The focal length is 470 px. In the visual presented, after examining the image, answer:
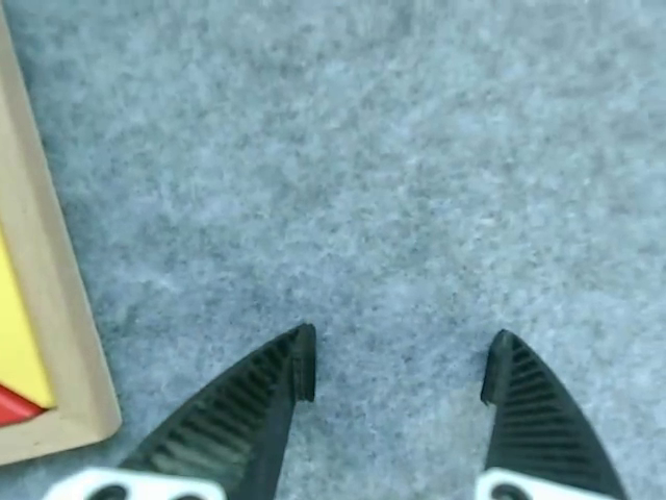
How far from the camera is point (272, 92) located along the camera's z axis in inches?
4.43

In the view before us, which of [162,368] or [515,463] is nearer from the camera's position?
[515,463]

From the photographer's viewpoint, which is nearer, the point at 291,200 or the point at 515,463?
the point at 515,463

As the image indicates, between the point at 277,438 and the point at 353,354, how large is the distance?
0.031 metres

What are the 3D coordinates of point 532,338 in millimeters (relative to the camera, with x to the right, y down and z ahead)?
(47, 22, 117)

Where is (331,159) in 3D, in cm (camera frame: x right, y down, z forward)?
(-0.3, -2.2, 11.4)

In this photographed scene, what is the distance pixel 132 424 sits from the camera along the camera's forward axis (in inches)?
4.71

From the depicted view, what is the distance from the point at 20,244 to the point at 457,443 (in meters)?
0.115

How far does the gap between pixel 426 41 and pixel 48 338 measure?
0.366 ft

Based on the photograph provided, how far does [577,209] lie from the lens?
115mm

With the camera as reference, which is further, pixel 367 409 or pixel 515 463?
pixel 367 409

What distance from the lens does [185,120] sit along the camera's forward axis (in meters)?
0.114

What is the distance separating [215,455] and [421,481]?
62 millimetres

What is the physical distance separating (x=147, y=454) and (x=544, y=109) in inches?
4.36

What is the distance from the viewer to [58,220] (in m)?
0.111

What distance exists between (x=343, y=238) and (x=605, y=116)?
6.9cm

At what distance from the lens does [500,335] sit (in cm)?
11.4

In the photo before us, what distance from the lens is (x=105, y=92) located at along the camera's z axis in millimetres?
113

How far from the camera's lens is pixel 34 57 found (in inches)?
4.44

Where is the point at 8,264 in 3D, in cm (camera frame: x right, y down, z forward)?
(-7.6, 0.3, 10.7)

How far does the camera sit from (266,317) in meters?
0.118
